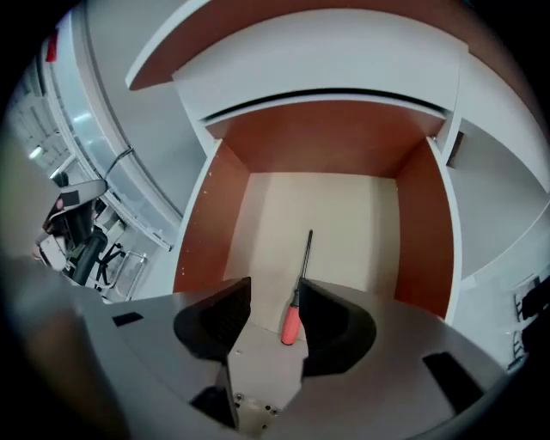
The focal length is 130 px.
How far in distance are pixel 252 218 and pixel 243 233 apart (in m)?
0.030

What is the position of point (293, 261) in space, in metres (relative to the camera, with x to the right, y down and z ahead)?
(0.027, 0.066, 0.187)

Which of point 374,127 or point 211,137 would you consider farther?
point 211,137

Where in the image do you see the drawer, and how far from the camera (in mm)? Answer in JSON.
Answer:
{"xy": [344, 206], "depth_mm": 189}

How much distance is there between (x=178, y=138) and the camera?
0.371 meters

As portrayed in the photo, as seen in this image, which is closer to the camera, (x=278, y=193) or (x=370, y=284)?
(x=370, y=284)

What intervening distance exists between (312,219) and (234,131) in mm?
172

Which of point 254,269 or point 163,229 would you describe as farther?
point 163,229

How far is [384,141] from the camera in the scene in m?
0.118

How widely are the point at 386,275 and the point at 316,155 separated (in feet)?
0.668

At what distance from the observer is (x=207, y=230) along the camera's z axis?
0.565ft

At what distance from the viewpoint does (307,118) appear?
0.122 meters

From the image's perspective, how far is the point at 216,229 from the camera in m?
0.187

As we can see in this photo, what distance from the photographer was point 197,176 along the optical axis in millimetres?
488

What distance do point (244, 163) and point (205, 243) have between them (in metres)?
0.154

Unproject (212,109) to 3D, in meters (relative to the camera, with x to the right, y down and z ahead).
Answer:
(-0.078, -0.134, 0.124)

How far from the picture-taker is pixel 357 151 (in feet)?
0.487

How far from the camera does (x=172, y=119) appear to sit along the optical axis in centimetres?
32.4

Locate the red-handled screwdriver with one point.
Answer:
(297, 289)
